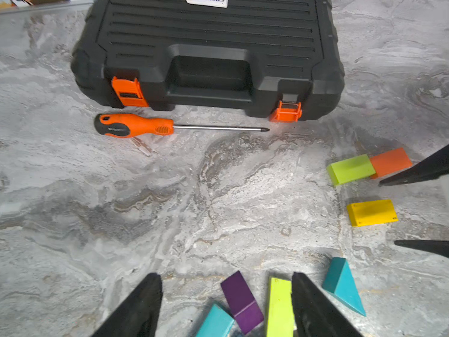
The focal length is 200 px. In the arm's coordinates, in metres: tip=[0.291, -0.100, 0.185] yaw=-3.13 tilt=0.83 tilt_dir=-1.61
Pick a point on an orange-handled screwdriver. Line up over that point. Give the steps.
Orange-handled screwdriver: at (135, 126)
Where the gripper would land: (219, 264)
Error right in the image: about -0.123 m
Error up in the image: about 0.172 m
Image right, in the arm's axes = (cos(yaw), sin(yaw)) = (cos(-3.13), sin(-3.13)) = (-1.000, -0.012)
Image up, in the arm's axes = (-sin(yaw), cos(yaw)) = (0.012, -1.000)
Move = error right * image right + error up * image up = -0.123 * (-1.000, -0.012) + 0.172 * (0.012, -1.000) = (0.125, -0.171) m
Target = tip + move = (0.291, -0.100) + (0.125, -0.171) = (0.416, -0.271) m
Distance to move = sqrt(0.125^2 + (-0.171)^2) = 0.212 m
Lined up before the move (within 0.02 m)? 0.212 >= 0.02, so no
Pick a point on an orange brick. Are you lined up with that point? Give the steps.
Orange brick: at (389, 161)
Where the gripper would land: (219, 264)
Error right in the image: about 0.253 m
Error up in the image: about 0.131 m
Image right, in the arm's axes = (cos(yaw), sin(yaw)) = (cos(-3.13), sin(-3.13)) = (-1.000, -0.012)
Image up, in the arm's axes = (-sin(yaw), cos(yaw)) = (0.012, -1.000)
Move = error right * image right + error up * image up = 0.253 * (-1.000, -0.012) + 0.131 * (0.012, -1.000) = (-0.251, -0.134) m
Target = tip + move = (0.291, -0.100) + (-0.251, -0.134) = (0.040, -0.234) m
Distance to move = sqrt((-0.251)^2 + (-0.134)^2) = 0.285 m
Lined up (within 0.02 m)? 0.285 >= 0.02, so no
